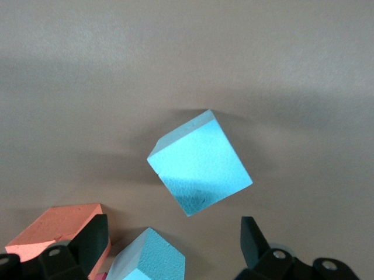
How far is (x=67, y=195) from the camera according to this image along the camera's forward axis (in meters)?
0.249

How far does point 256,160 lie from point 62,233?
199mm

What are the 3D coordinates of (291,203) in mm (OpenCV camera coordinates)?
(112, 66, 245)

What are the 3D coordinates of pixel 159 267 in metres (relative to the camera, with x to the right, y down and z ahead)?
(-0.029, 0.124, 0.223)

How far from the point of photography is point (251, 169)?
9.26 inches

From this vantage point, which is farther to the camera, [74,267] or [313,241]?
[313,241]

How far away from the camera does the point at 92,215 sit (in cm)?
23.5

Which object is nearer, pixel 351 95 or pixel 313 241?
pixel 351 95

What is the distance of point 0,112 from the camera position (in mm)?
224

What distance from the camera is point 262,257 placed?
0.103 metres

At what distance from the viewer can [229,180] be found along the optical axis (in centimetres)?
17.0

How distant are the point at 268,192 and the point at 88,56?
22.5 cm

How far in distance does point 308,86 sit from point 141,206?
0.690 feet

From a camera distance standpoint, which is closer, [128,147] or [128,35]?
[128,35]

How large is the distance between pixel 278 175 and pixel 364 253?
0.484 ft

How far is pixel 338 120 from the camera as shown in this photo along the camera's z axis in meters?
0.219

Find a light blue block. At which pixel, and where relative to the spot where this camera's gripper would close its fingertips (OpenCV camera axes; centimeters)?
(198, 163), offset (1.8, -4.7, 0.3)

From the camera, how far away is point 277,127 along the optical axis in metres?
0.222
